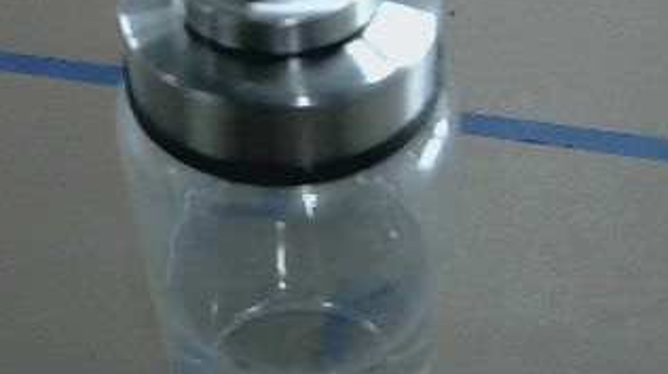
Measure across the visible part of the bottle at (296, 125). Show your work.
Real span ~ 5.4 cm
Edge pixels: (119, 125), (449, 125)
Span in the image = 449 - 119 = 330 px
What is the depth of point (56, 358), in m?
0.289
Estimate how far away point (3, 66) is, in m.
0.377
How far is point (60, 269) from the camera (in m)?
0.311
